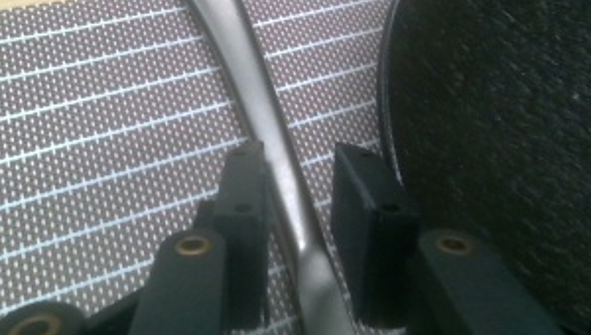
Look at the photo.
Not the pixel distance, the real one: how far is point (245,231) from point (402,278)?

2.9 cm.

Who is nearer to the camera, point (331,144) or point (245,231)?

Point (245,231).

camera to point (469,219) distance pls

11.0 cm.

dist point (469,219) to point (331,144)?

4.2 cm.

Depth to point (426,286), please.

6.8 cm.

